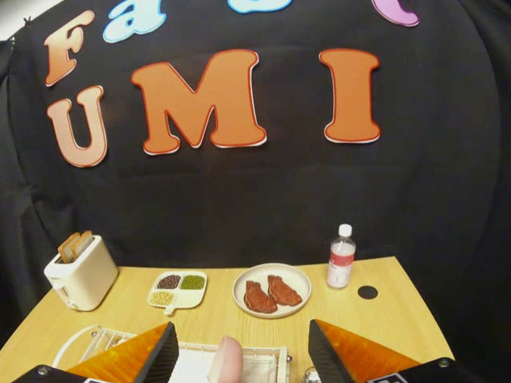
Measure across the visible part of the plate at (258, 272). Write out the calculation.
Real size ≈ 19.4 cm
Opposite edges: (233, 290), (311, 290)
Size in pixels = 311 − 233 = 78 px
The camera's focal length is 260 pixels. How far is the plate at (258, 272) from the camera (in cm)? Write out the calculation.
Distance = focal length × real size / size in pixels = 260 × 19.4 / 78 = 64.7 cm
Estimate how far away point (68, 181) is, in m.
0.80
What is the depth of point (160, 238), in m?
0.83
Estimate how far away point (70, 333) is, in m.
0.49
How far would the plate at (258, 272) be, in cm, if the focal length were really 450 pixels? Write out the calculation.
Distance = focal length × real size / size in pixels = 450 × 19.4 / 78 = 111.9 cm
